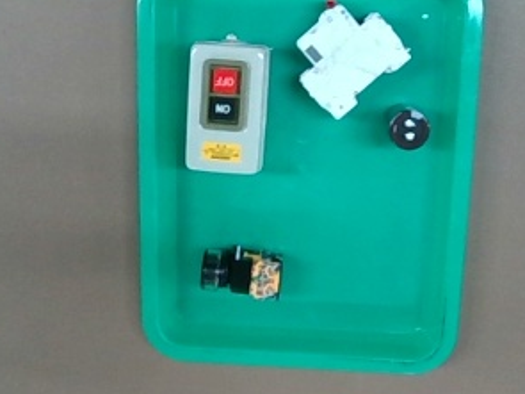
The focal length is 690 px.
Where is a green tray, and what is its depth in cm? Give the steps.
Location: (362, 214)
Edges: (139, 160), (470, 168)
Size in pixels = sqrt((470 - 139)^2 + (168 - 160)^2) = 331 px
Real size ≈ 26.1 cm
Distance from the camera = focal length * real size / size in pixels = 690 * 26.1 / 331 = 54.4 cm
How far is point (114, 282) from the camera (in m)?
0.608
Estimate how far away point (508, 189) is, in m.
0.562
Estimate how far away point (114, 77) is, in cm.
56.9
